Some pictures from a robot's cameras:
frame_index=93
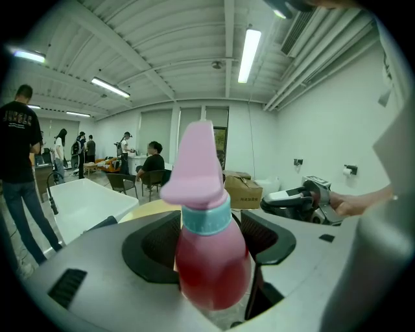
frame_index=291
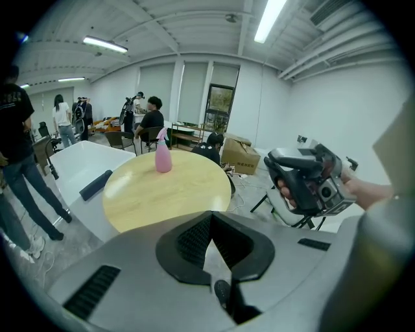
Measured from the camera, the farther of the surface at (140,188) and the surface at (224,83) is the surface at (224,83).
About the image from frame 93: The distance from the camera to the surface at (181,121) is 3.06 metres.
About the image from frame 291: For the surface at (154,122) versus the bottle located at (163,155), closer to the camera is the bottle located at (163,155).
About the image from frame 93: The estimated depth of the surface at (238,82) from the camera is 1.94 metres.
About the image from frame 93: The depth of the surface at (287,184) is 1.95 metres.
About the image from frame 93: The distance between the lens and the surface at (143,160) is 2.81 metres.
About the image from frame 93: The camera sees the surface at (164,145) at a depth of 3.13 metres.
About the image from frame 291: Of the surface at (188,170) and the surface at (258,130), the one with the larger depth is the surface at (258,130).
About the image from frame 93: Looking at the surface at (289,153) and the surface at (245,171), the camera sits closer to the surface at (289,153).
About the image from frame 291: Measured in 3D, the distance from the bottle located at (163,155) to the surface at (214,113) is 2.77 metres.
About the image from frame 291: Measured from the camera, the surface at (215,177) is 0.48 metres away.
